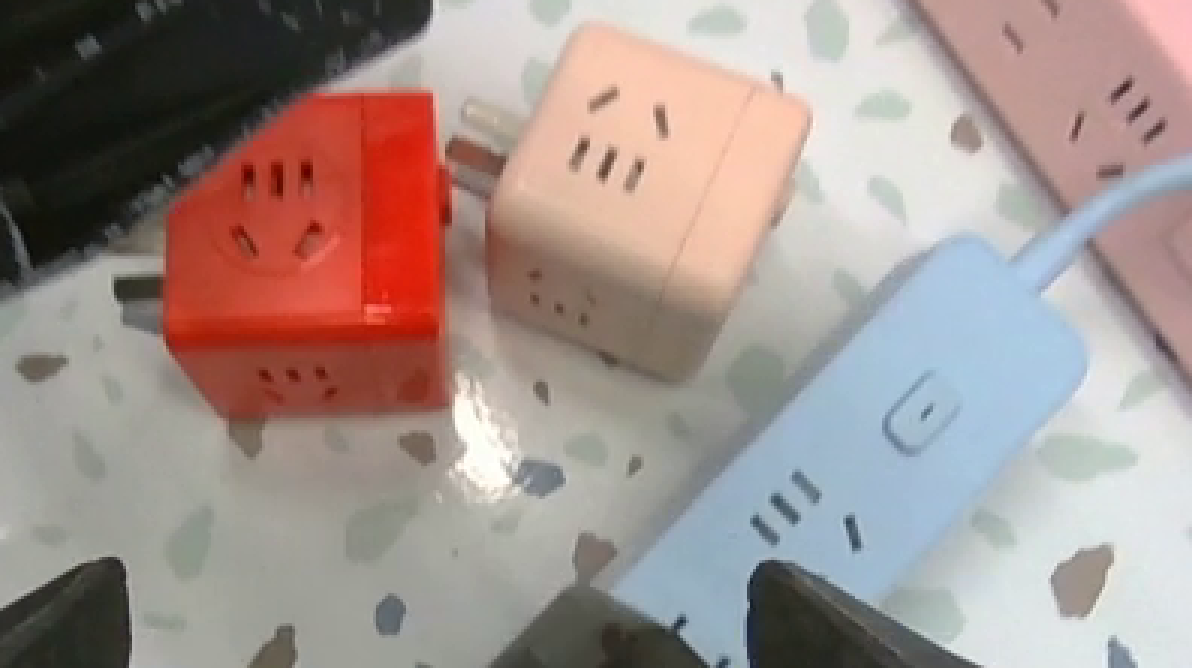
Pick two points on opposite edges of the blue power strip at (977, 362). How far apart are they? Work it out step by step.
Real size ≈ 4.5 cm
Endpoints: (909, 268), (1033, 439)
Size in the image = √((1033 - 909)² + (439 - 268)²) = 211 px
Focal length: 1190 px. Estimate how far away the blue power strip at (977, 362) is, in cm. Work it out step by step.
Distance from the camera = focal length · real size / size in the image = 1190 · 4.5 / 211 = 25.4 cm
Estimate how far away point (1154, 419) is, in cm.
29.2
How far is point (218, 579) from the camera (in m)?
0.291
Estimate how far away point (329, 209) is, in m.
0.251
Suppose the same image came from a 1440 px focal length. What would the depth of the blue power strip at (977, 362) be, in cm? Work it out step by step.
Distance from the camera = focal length · real size / size in the image = 1440 · 4.5 / 211 = 30.7 cm
